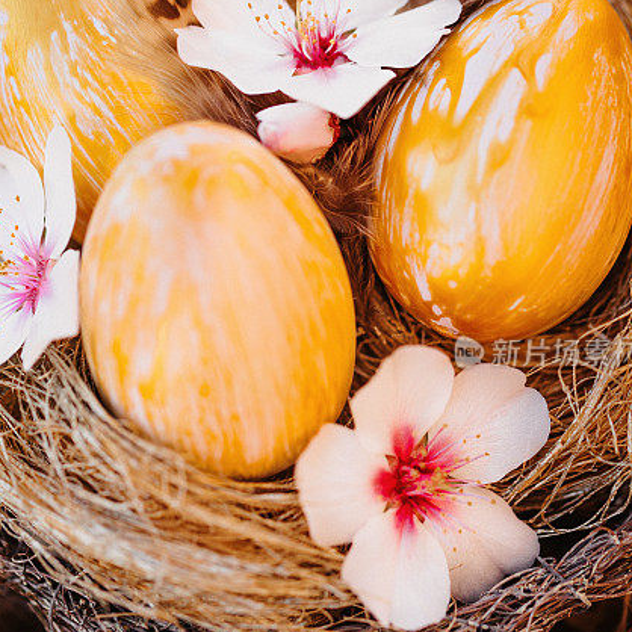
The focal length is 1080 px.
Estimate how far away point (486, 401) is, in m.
0.153
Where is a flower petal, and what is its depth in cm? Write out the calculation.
Pixel: (58, 191)
Edge pixels: (58, 126), (59, 254)
Span in the image = sqrt((59 - 58)**2 + (254 - 126)**2) = 128 px
True span ~ 1.8 cm
Distance = focal length * true span / span in the image = 1080 * 1.8 / 128 = 15.2 cm
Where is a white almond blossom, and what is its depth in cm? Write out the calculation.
Pixel: (319, 24)
Edge pixels: (177, 43), (458, 3)
Span in the image = sqrt((458 - 177)**2 + (43 - 3)**2) = 284 px
True span ~ 4.4 cm
Distance = focal length * true span / span in the image = 1080 * 4.4 / 284 = 16.7 cm
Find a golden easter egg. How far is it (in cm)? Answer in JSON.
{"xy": [513, 167], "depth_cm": 14.9}
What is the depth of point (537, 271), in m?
0.154
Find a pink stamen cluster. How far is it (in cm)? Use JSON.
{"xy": [312, 29], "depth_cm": 16.5}
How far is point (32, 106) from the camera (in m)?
0.161
